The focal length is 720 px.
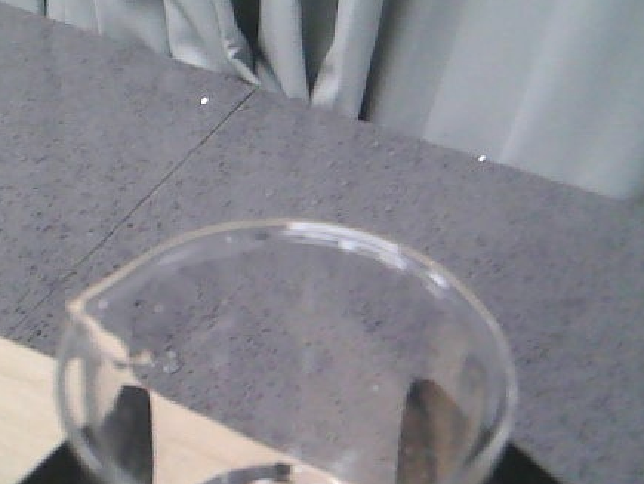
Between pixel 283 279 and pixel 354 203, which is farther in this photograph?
pixel 354 203

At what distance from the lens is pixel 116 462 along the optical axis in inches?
3.52

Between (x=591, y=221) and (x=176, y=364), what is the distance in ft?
1.519

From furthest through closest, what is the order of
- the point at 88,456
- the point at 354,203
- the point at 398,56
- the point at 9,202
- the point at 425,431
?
the point at 398,56 > the point at 354,203 > the point at 9,202 > the point at 425,431 > the point at 88,456

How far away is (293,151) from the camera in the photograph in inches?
20.37

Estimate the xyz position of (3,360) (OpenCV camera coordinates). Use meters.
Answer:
(-0.137, 0.051, 0.307)

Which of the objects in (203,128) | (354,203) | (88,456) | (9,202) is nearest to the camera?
(88,456)

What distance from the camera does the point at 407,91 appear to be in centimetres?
58.0

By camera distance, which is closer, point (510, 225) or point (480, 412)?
point (480, 412)

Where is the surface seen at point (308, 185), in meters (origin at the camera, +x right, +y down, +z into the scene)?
(-0.009, -0.038, 0.487)

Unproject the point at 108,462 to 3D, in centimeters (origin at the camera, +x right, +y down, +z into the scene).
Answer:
(-2.6, 2.6, 8.6)

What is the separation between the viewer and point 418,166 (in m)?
0.531

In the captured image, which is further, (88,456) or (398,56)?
(398,56)

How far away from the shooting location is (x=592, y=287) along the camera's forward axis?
45.4cm

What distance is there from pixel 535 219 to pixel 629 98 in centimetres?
10.3

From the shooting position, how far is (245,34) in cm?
57.4

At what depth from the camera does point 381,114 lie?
0.592 metres

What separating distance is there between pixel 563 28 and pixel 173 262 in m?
0.465

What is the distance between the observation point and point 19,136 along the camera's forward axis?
0.470m

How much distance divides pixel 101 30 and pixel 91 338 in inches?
22.66

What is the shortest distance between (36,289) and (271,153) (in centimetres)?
20.1

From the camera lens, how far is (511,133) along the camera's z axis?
1.798ft

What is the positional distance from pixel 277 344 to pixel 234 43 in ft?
1.622
